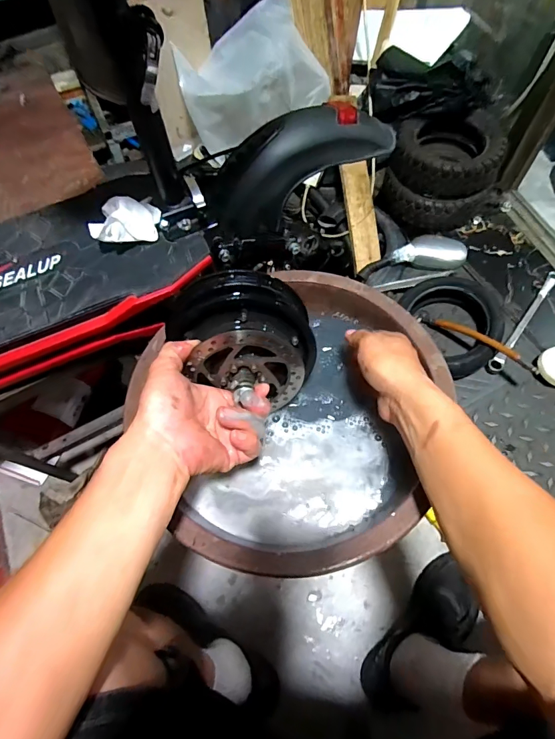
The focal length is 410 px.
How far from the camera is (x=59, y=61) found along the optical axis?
1434 mm

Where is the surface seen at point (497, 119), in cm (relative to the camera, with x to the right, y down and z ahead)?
(55.0, -62.7, 102.0)

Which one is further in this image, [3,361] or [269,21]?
[269,21]

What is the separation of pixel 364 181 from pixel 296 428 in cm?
77.5

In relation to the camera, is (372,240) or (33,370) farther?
(372,240)

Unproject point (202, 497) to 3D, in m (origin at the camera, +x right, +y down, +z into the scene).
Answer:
(-0.086, 0.146, 0.466)

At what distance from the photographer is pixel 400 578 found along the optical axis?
76.8 centimetres

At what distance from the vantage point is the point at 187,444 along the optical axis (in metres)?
0.351

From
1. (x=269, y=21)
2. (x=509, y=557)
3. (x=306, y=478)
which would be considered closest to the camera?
(x=509, y=557)

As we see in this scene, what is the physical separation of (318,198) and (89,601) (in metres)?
1.046

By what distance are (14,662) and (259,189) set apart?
0.544 meters

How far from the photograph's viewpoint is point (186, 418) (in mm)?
367

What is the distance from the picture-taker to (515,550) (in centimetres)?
27.5

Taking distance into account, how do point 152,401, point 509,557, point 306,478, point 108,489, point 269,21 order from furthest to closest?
point 269,21
point 306,478
point 152,401
point 108,489
point 509,557

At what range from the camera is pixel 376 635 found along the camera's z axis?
73.7cm

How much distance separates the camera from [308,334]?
0.475m

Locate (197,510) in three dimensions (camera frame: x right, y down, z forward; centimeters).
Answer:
(-9.0, 15.9, 45.8)

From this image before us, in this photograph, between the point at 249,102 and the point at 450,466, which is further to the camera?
the point at 249,102

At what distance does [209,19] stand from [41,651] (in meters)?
1.207

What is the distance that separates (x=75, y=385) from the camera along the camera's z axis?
0.890m

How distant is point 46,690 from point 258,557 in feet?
0.611

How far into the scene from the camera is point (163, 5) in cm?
89.2

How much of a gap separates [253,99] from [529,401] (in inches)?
37.35
